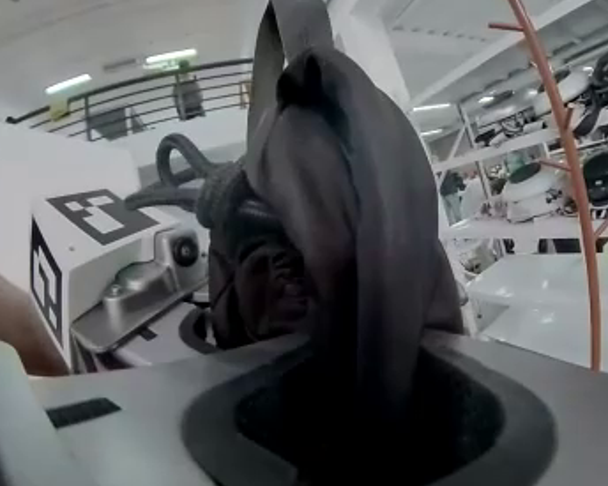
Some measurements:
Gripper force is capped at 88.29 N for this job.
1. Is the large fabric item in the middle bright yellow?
No, it is dark, close to black.
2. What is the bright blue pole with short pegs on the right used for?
The pole with short pegs is orange-brown, not blue, and its use isn't certain from the photo.
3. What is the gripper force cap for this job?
88.29 N
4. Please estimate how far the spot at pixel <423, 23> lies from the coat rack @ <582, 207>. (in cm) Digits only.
277.1
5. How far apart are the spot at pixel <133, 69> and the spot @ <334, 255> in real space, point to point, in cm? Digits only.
637.4
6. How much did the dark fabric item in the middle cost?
I can't tell its price from the photo.
